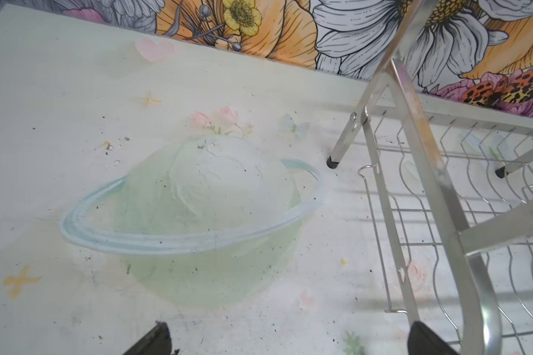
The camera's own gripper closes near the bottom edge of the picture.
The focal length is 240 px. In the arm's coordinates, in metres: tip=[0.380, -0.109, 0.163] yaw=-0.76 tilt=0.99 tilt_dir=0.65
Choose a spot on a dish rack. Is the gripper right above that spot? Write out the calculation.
Dish rack: pixel (511, 242)
Going straight down, the gripper lands at: (251, 344)
Error right in the image ~ 0.101 m
Error up in the image ~ 0.036 m
Image right, in the arm's axes = (cos(yaw), sin(yaw)) = (cos(-0.76), sin(-0.76)) = (0.725, -0.689)
Image up, in the arm's axes = (-sin(yaw), cos(yaw)) = (0.689, 0.725)
Move = error right * image right + error up * image up = 0.101 * (0.725, -0.689) + 0.036 * (0.689, 0.725) = (0.098, -0.043) m
New position = tip + move = (0.380, -0.109) + (0.098, -0.043) = (0.478, -0.152) m
Distance to move = sqrt(0.098**2 + (-0.043)**2) = 0.107 m
Lined up (within 0.02 m)? 0.107 >= 0.02, so no
